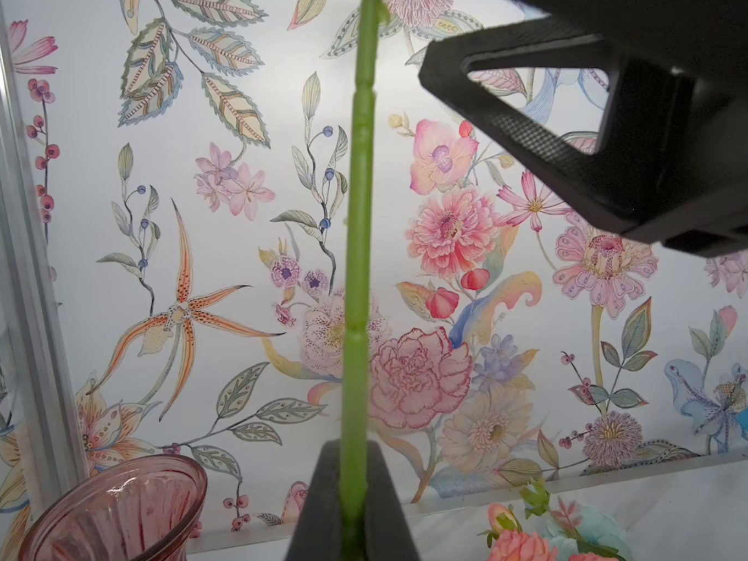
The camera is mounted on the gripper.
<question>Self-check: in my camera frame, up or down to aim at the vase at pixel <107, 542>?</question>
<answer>down</answer>
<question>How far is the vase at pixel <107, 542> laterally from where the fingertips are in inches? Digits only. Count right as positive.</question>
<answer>-6.4</answer>
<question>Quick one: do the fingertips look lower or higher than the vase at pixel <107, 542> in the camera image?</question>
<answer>higher</answer>
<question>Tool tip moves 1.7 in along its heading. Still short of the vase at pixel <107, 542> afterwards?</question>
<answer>yes</answer>
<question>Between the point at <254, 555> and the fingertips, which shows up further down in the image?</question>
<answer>the point at <254, 555></answer>
